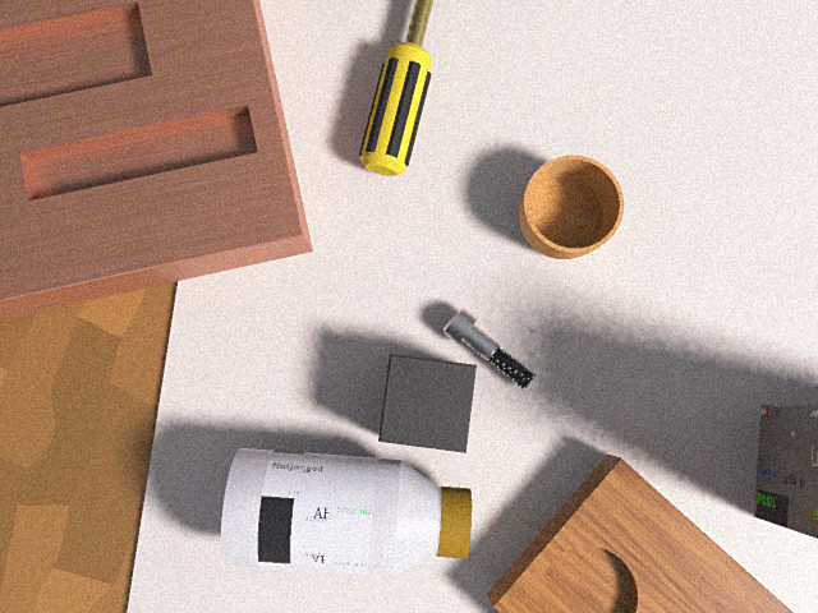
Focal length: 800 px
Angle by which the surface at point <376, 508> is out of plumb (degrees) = 75
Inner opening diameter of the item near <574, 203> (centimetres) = 4.2
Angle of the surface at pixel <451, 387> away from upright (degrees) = 90
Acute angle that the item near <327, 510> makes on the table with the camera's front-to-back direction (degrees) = 89
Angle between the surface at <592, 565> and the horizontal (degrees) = 0
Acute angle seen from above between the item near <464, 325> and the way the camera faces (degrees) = 54
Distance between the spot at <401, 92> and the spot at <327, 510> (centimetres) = 19.2
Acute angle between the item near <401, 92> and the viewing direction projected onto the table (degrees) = 10
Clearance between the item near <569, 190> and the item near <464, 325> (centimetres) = 4.4
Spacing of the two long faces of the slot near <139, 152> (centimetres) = 2.2
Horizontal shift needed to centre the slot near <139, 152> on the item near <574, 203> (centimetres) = 19.6
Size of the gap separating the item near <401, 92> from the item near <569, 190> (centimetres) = 5.6
